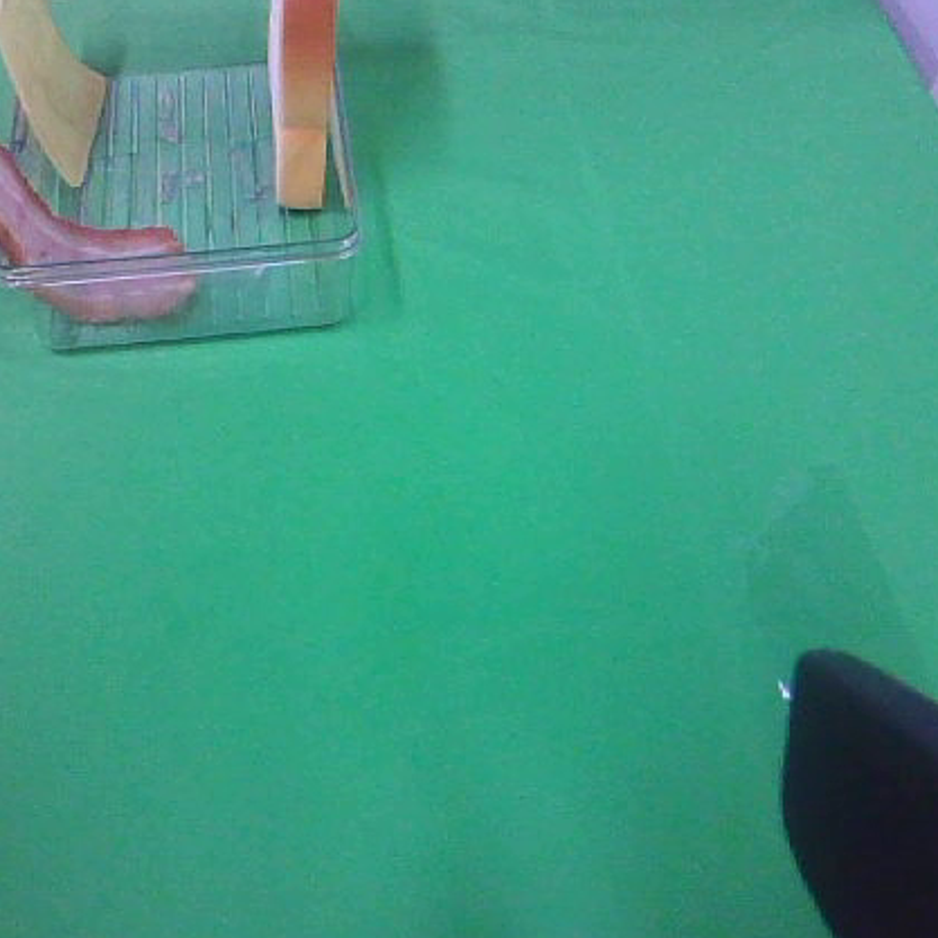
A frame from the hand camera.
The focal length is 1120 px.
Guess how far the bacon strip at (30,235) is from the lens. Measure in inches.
About 16.4 inches from the camera.
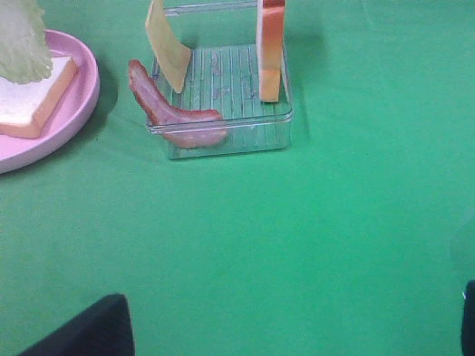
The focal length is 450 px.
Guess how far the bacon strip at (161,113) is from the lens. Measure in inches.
About 16.5 inches from the camera.
